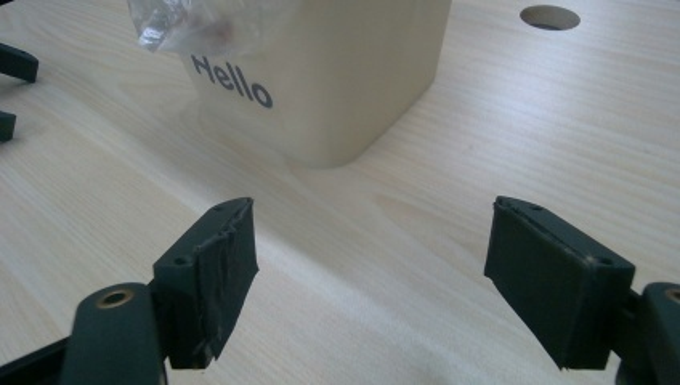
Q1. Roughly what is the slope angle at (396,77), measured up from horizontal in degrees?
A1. approximately 89 deg

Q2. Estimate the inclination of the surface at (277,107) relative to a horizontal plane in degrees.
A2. approximately 90 deg

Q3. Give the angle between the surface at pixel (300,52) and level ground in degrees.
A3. approximately 81 deg

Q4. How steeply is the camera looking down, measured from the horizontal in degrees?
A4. approximately 52 deg

